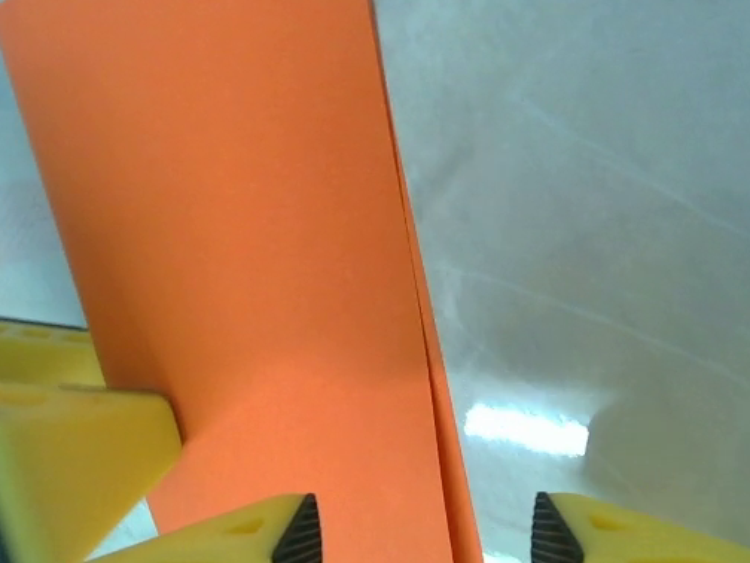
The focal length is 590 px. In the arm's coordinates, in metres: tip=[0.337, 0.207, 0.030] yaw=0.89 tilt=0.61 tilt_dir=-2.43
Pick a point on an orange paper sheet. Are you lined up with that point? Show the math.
Orange paper sheet: at (200, 85)
Spot straight below the gripper: (487, 458)
Offset right in the image ~ -0.058 m
Offset up in the image ~ 0.066 m
Image right, in the arm's axes = (cos(yaw), sin(yaw)) = (cos(0.89), sin(0.89)) = (0.629, 0.777)
Image up, in the arm's axes = (-sin(yaw), cos(yaw)) = (-0.777, 0.629)
Move = offset right * image right + offset up * image up = -0.058 * (0.629, 0.777) + 0.066 * (-0.777, 0.629) = (-0.088, -0.004) m
Goal = tip + move = (0.337, 0.207) + (-0.088, -0.004) = (0.249, 0.203) m
Distance to move = sqrt((-0.088)**2 + (-0.004)**2) = 0.088 m
Lined up (within 0.02 m)? 0.088 >= 0.02, so no
